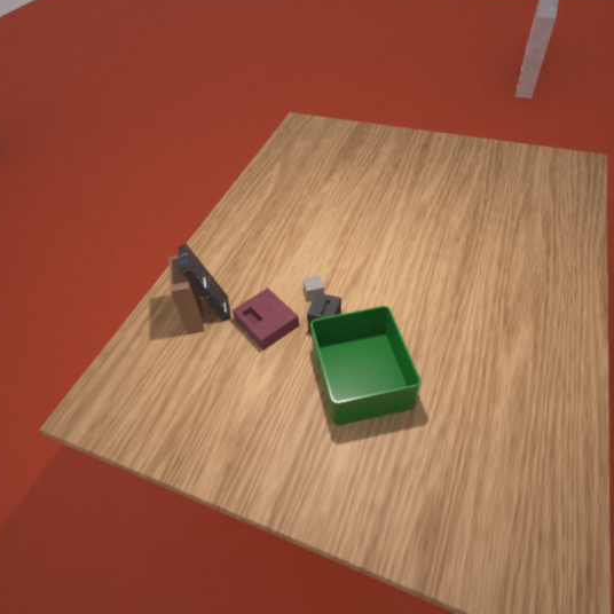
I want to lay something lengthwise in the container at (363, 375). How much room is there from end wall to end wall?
19 cm
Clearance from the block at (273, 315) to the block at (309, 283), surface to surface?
6 cm
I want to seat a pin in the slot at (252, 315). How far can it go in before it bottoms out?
2 cm
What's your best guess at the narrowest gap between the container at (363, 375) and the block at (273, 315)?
6 cm
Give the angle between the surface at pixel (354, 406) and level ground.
90°
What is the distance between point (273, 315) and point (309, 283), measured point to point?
12 cm
